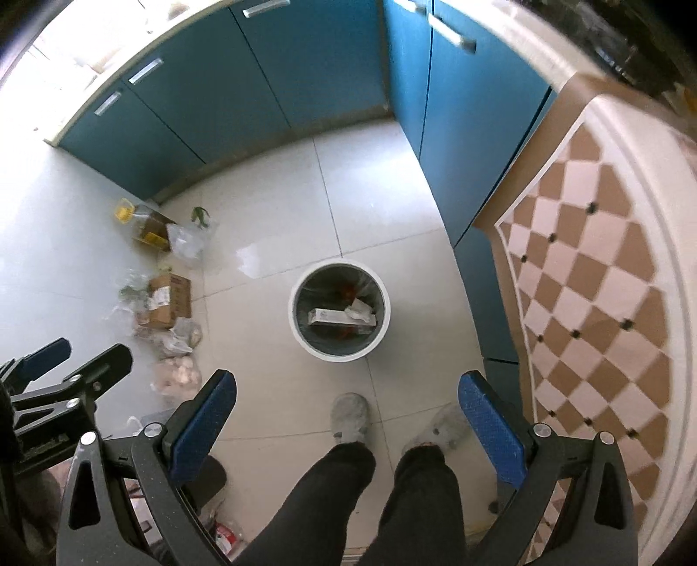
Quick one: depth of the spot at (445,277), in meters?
Around 0.844 m.
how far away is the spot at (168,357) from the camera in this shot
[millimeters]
926 mm or so.
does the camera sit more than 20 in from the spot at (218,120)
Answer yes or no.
yes
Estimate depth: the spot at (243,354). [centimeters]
Depth: 92.9 cm.
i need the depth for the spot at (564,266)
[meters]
It's roughly 0.233 m from the lens.
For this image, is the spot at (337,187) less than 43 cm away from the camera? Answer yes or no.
no
